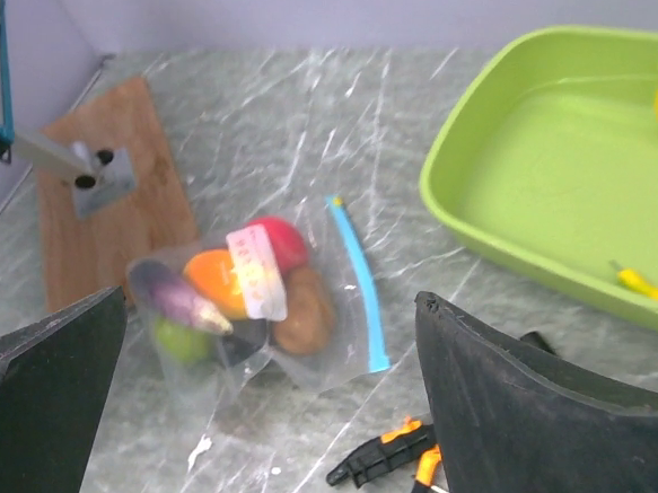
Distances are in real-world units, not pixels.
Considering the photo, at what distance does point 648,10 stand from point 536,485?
641 millimetres

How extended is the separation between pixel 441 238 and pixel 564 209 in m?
0.12

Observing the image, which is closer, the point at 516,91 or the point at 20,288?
the point at 516,91

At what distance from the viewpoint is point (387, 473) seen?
40.9 centimetres

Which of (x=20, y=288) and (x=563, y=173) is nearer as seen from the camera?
(x=563, y=173)

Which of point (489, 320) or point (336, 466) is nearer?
point (336, 466)

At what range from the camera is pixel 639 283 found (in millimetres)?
449

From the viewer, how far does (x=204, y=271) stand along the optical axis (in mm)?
454

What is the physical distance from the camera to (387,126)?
628 mm

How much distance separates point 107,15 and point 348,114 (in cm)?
50.8

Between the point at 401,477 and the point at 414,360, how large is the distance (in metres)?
0.10

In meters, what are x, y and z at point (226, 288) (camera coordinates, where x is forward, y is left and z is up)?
(0.426, 0.091, -0.037)

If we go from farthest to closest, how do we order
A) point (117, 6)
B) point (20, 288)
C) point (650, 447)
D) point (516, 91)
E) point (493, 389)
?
point (117, 6) → point (20, 288) → point (516, 91) → point (493, 389) → point (650, 447)

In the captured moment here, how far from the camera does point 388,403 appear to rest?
0.46 meters

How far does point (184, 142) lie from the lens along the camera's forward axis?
2.333ft

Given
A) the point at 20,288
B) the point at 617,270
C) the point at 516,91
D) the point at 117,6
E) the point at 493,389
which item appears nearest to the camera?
the point at 493,389

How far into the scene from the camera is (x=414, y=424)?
0.43 m

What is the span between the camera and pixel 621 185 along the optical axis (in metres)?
0.51

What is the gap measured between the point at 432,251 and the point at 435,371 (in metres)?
0.40

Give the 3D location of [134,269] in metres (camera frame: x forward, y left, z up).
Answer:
(0.490, 0.201, -0.023)

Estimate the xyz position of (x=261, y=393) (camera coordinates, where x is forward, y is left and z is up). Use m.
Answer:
(0.489, 0.069, -0.147)

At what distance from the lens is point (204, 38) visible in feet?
2.65

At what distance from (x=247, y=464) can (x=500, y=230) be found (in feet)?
1.11
